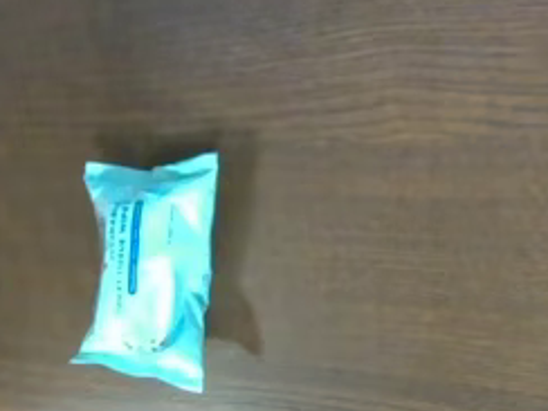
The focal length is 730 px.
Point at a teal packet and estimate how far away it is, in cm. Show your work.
Position in the image: (153, 205)
Opposite edges: (138, 377), (151, 168)
Size in the image = sqrt((151 - 138)^2 + (377 - 168)^2) = 209 px
Real size ≈ 11.4 cm
Distance = focal length * real size / size in the image = 730 * 11.4 / 209 = 39.8 cm
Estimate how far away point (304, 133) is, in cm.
37.8
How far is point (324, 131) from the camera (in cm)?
37.3
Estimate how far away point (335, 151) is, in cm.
37.0
